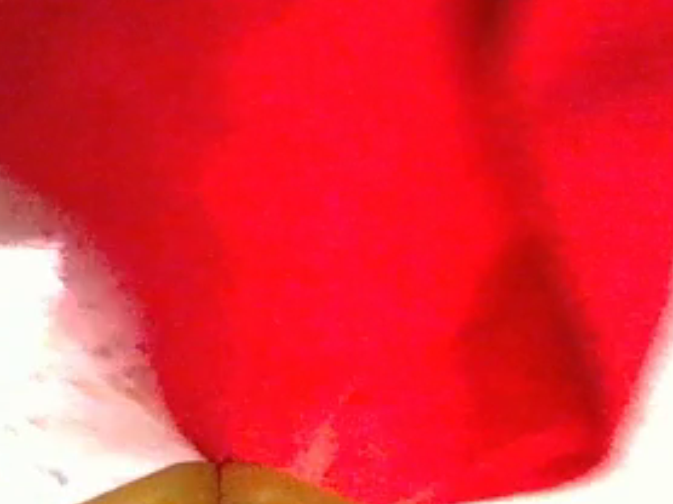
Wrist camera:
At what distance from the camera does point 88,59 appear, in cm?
10.1 cm
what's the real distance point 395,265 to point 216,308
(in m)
0.026 m
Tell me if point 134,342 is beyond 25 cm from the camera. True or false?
False
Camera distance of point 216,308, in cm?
12.3 cm
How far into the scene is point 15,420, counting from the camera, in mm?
120 mm
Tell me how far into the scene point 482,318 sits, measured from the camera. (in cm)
14.2 cm
